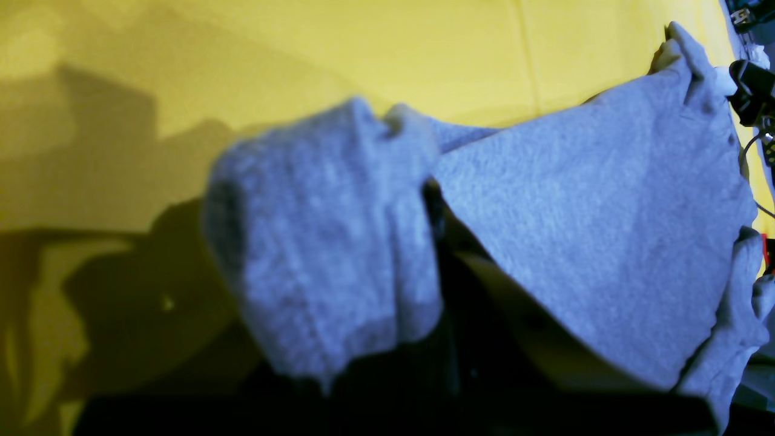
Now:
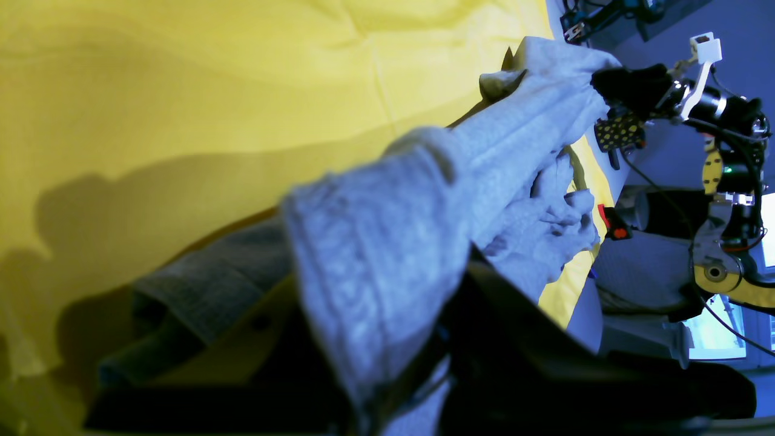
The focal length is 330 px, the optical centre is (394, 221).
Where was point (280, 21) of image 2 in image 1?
out of view
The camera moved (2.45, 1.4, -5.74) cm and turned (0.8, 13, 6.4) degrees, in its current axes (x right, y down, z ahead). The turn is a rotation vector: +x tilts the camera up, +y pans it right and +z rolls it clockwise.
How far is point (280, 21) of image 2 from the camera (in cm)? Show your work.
Same point in image 1: out of view, so can't triangulate
Depth ≈ 19.3 cm
